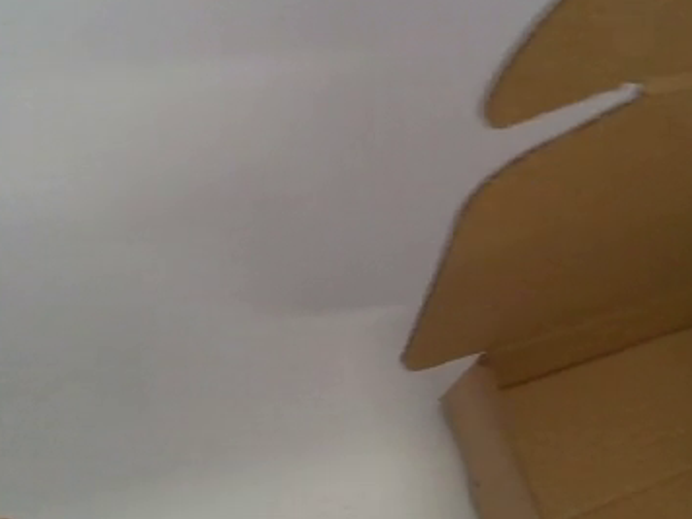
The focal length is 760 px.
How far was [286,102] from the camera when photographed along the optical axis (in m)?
0.284

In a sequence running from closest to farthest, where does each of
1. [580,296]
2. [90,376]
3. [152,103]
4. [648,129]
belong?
1. [648,129]
2. [580,296]
3. [90,376]
4. [152,103]

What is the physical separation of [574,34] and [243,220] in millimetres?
166

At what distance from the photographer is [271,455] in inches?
9.17

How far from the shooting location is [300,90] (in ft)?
0.943

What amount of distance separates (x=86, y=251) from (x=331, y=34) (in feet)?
0.413

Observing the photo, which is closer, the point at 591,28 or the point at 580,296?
the point at 591,28

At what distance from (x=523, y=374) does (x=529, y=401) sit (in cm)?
1.1

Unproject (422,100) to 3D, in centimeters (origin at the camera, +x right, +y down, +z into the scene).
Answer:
(3.0, -6.2, 29.5)

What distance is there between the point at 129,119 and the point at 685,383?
0.714 ft

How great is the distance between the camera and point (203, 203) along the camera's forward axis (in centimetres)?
26.3

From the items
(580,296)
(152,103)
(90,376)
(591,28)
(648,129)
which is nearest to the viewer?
(591,28)

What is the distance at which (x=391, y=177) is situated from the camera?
27.9 centimetres

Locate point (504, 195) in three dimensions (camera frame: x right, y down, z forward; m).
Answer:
(0.030, -0.012, 0.144)

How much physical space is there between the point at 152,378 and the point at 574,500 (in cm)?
14.0

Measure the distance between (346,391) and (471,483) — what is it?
4.9 cm

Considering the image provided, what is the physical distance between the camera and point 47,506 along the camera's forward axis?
21.8 centimetres

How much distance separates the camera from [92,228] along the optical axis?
9.95 inches

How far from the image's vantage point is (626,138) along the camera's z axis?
14.1 cm

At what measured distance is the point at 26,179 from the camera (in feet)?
0.838

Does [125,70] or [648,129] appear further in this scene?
[125,70]

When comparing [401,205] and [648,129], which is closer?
[648,129]

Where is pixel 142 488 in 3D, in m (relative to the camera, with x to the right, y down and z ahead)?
(-0.059, 0.066, 0.224)
